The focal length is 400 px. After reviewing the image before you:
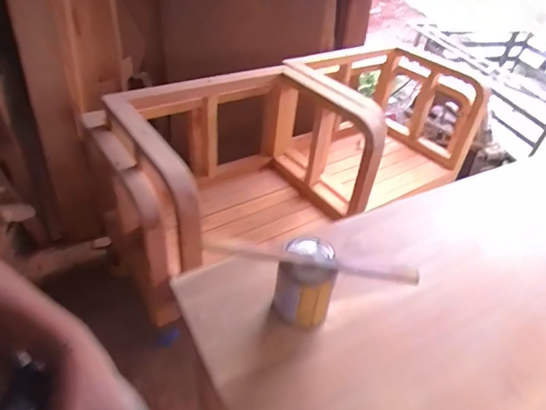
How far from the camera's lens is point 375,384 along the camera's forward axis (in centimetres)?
65.6

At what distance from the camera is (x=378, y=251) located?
0.91 m

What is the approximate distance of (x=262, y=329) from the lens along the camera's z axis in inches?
28.08

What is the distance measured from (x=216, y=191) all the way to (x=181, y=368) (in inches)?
28.75

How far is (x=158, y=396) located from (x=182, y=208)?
26.71 inches

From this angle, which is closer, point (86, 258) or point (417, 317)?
point (417, 317)

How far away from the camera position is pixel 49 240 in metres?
1.80

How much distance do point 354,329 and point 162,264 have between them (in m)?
0.73

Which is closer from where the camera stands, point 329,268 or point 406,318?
point 329,268

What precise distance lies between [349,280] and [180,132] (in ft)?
3.79

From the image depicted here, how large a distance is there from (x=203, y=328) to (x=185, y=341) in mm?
790

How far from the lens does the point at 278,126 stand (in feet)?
6.81

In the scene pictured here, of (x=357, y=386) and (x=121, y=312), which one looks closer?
(x=357, y=386)

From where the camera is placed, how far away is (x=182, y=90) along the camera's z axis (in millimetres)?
1468

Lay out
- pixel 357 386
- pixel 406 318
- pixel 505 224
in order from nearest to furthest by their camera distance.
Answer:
pixel 357 386 → pixel 406 318 → pixel 505 224

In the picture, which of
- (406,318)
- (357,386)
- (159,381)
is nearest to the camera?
(357,386)

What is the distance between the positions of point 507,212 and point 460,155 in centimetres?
102.6

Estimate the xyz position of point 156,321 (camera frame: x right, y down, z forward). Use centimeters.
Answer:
(-42.1, 42.1, 144.5)

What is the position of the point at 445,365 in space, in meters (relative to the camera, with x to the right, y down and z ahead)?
(0.301, 0.279, 0.698)

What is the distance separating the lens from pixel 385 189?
1.92m

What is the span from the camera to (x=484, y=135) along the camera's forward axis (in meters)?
2.13

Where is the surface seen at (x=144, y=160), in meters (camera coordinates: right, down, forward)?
(-0.386, -0.133, 1.202)

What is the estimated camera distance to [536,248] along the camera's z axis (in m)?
0.97
